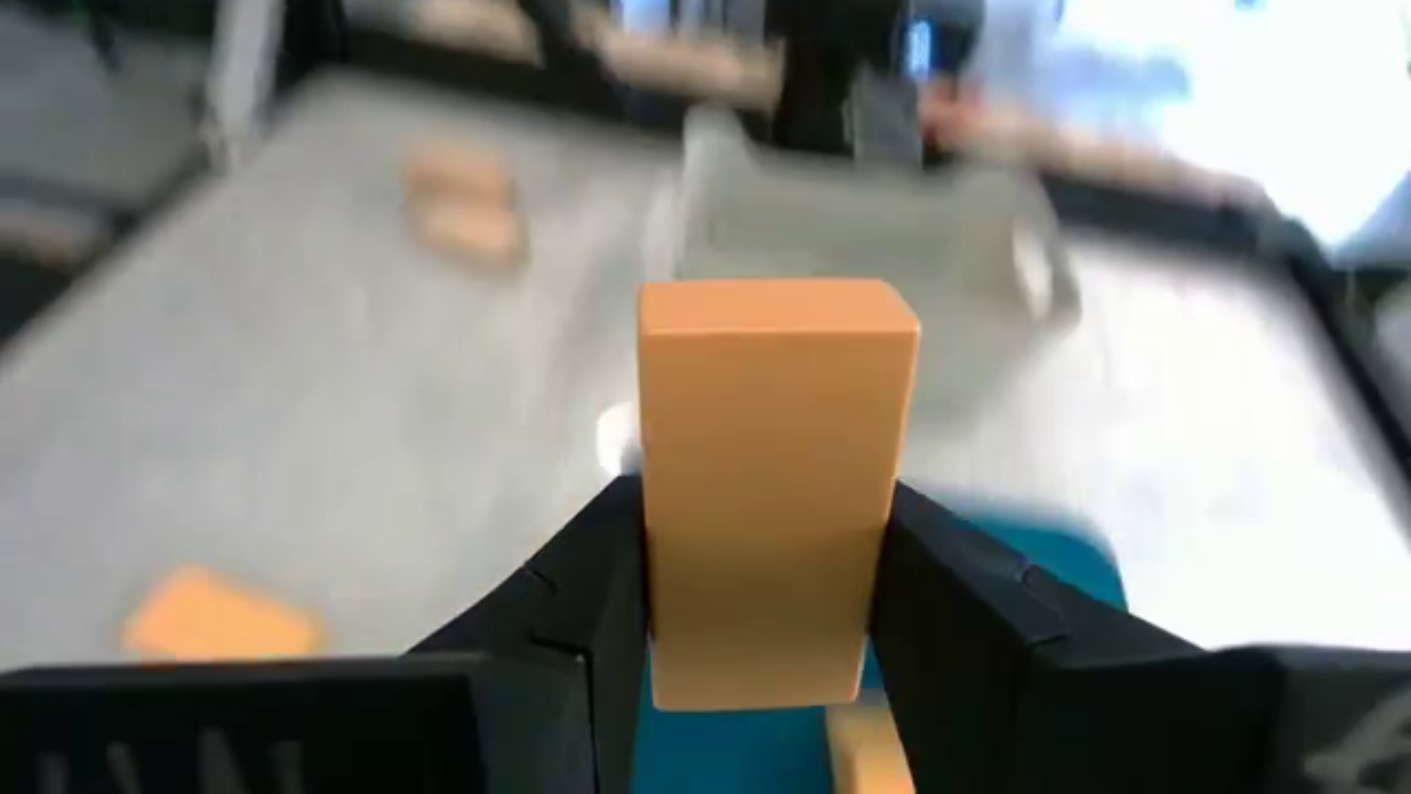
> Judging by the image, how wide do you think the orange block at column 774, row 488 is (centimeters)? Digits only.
2.9
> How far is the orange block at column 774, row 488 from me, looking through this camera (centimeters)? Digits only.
8.3
